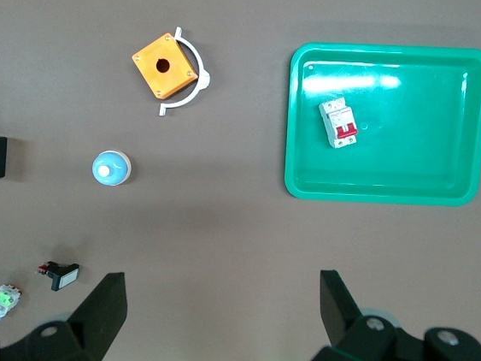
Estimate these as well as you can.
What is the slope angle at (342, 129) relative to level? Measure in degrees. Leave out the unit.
9
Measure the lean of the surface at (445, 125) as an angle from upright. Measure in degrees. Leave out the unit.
90
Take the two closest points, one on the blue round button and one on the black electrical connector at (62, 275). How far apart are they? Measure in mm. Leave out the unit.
179
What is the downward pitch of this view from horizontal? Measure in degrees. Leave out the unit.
78
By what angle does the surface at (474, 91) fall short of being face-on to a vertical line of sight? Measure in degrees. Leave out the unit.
65
